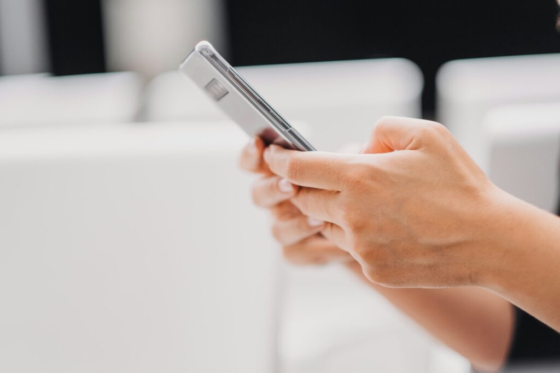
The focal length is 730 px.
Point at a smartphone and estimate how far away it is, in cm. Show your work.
Position in the image: (239, 98)
Edges: (189, 53), (310, 151)
Apparent size = sqrt((310 - 189)^2 + (151 - 53)^2) = 156 px
Real size ≈ 10.1 cm
Distance from the camera = focal length * real size / apparent size = 730 * 10.1 / 156 = 47.3 cm
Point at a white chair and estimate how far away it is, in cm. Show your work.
Position in the image: (308, 96)
Edges: (146, 99), (420, 94)
Apparent size = sqrt((420 - 146)^2 + (99 - 94)^2) = 274 px
Real size ≈ 38.0 cm
Distance from the camera = focal length * real size / apparent size = 730 * 38.0 / 274 = 101.2 cm
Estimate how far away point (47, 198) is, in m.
0.585
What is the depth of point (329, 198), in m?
0.460
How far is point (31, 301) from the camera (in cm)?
58.9
